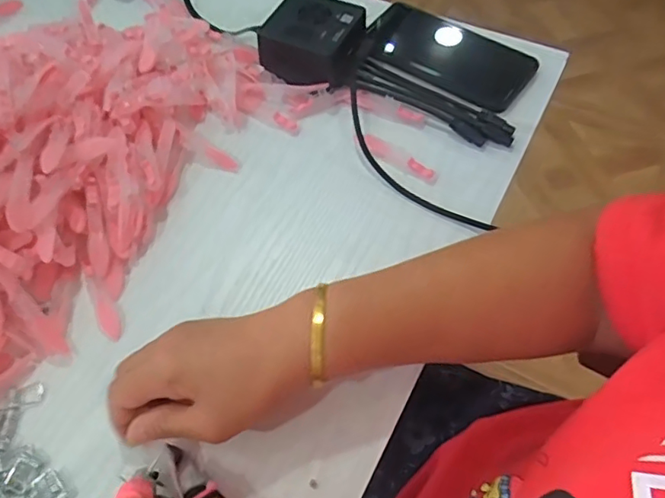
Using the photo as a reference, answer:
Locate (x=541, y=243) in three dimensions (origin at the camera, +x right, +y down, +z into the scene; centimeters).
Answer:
(12.2, -0.3, 32.1)

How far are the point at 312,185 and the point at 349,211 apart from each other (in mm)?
41

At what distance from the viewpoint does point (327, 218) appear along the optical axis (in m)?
0.424

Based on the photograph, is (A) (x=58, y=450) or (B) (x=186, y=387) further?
(A) (x=58, y=450)

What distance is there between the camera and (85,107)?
43.0cm

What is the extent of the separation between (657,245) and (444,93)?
276 millimetres

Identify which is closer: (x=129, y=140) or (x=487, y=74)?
(x=129, y=140)

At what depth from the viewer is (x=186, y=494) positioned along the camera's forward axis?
29.2 cm

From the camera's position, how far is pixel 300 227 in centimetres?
41.7

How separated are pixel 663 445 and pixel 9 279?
1.292 ft

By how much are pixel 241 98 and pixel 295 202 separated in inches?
4.92

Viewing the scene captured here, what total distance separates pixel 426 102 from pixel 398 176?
0.088 m

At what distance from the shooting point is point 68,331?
36.9cm

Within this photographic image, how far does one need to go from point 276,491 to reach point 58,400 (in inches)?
6.38

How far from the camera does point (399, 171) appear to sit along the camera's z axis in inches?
17.65

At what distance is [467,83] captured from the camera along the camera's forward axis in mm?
501

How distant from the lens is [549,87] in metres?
0.489

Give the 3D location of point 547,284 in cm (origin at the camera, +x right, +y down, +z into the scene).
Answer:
(12.2, 2.0, 31.0)

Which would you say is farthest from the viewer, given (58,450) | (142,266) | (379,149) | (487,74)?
(487,74)

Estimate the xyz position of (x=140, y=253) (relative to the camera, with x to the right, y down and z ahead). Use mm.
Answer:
(-149, 3, 403)

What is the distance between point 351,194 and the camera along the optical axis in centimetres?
43.9

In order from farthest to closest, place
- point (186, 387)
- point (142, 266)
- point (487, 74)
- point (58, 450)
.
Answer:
point (487, 74)
point (142, 266)
point (58, 450)
point (186, 387)

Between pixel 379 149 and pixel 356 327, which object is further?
pixel 379 149
